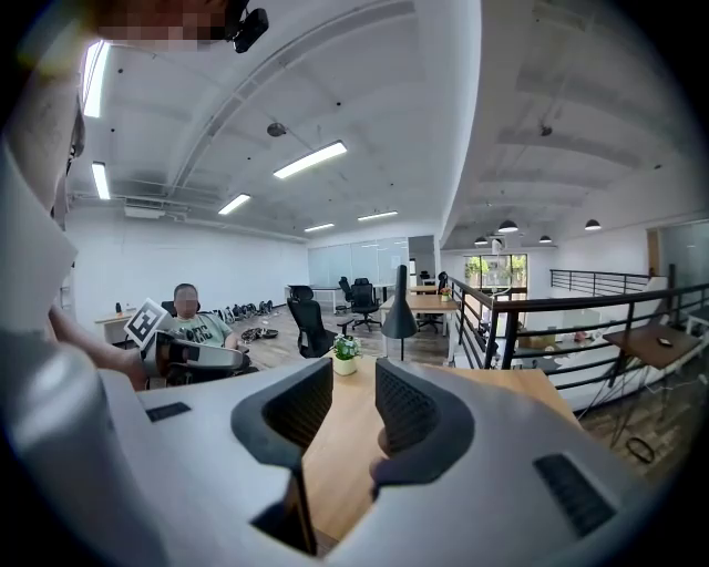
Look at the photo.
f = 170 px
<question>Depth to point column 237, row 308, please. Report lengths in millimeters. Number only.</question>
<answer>4439</answer>
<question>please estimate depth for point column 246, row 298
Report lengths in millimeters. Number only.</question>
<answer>4788</answer>
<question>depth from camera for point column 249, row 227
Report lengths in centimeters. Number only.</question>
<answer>466.5</answer>
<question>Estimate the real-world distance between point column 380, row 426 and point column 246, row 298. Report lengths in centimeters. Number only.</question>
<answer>561.7</answer>
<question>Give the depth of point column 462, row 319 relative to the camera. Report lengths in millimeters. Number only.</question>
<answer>2117</answer>
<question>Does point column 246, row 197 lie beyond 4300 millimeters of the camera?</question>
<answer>no</answer>
